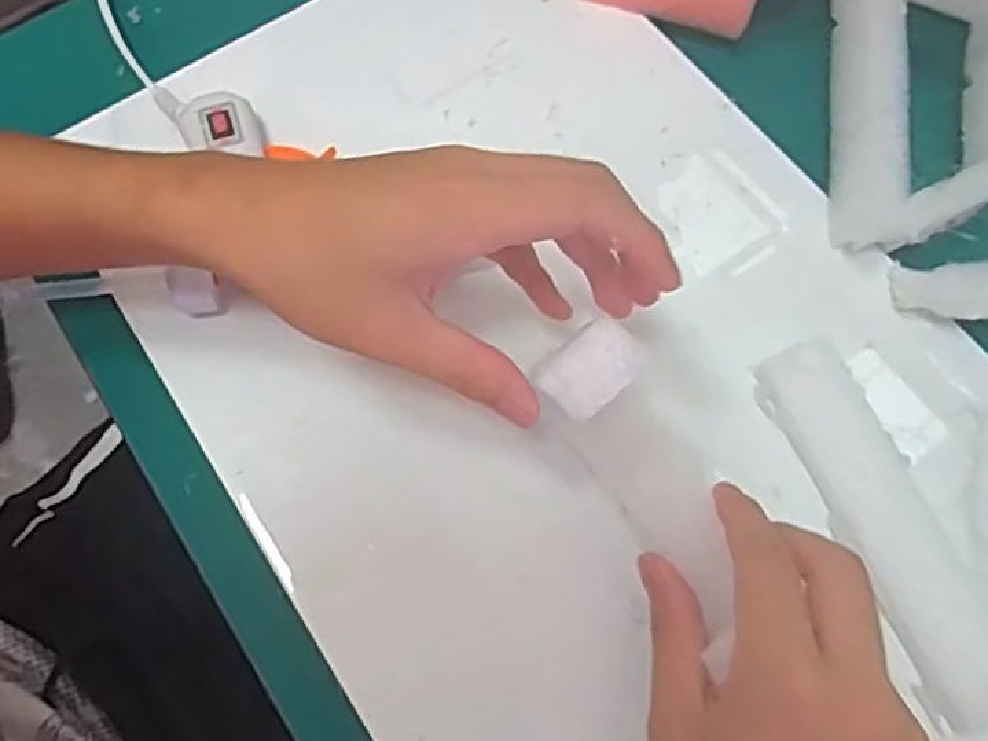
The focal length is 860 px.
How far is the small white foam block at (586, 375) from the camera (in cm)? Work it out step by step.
Opposite edges: (552, 401), (631, 335)
True size ≈ 3.1 cm
Size in the image = sqrt((631 - 552)^2 + (401 - 335)^2) = 103 px
Distance = focal length * true size / size in the image = 860 * 3.1 / 103 = 25.9 cm
